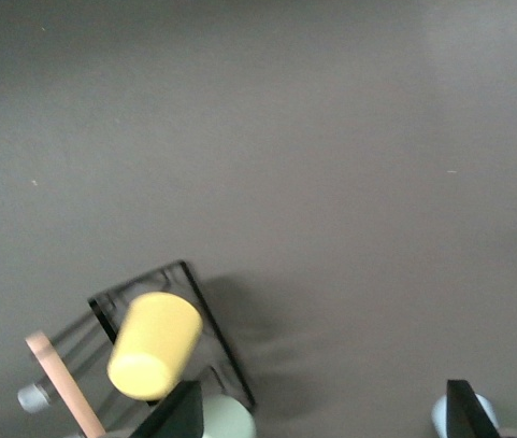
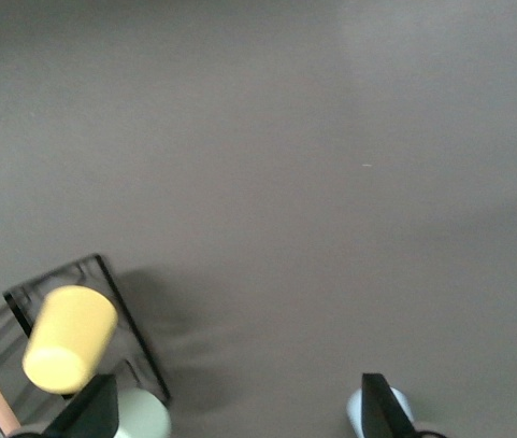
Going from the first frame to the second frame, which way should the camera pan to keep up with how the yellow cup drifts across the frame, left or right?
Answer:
Left.
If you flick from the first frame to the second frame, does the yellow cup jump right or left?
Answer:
Left.
